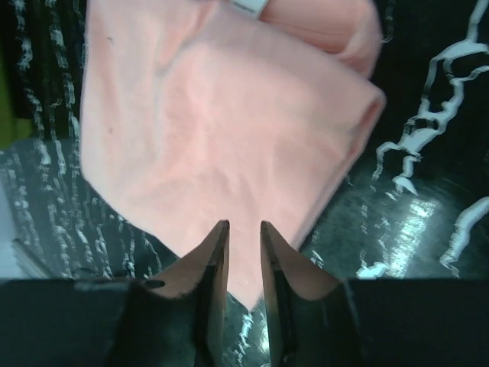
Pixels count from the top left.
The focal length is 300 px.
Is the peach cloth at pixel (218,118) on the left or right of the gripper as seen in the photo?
The answer is left.
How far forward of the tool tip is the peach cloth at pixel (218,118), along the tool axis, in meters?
Something like 0.073 meters.
